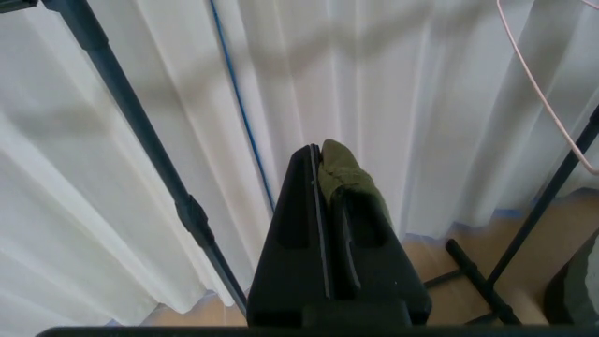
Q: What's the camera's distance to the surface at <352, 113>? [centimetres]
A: The camera is 73 cm from the surface at <352, 113>.
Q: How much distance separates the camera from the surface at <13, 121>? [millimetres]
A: 517 mm, roughly.
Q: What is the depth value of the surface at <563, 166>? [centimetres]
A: 65 cm.
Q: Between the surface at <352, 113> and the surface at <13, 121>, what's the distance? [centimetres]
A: Close to 66 cm.
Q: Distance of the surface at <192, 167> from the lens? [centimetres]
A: About 72 cm from the camera.
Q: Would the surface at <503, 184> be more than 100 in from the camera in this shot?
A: No.
